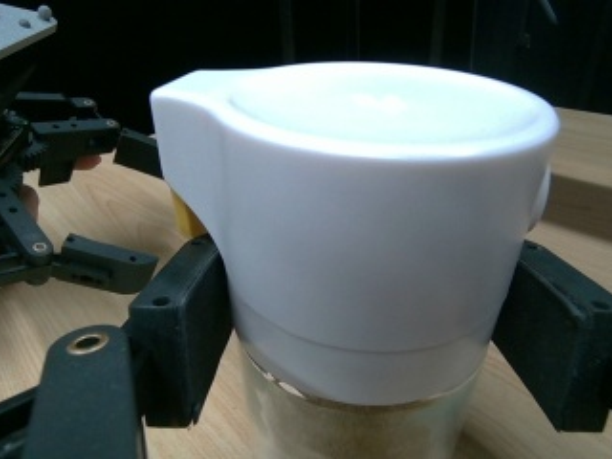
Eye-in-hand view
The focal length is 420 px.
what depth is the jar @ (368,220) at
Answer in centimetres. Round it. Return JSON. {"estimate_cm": 6}
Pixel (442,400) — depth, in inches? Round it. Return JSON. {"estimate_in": 3}
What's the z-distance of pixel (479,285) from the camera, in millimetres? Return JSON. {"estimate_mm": 71}
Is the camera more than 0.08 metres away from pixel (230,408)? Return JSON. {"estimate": true}
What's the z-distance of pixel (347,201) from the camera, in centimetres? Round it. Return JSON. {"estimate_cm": 6}
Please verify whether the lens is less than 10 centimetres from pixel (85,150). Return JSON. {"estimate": false}
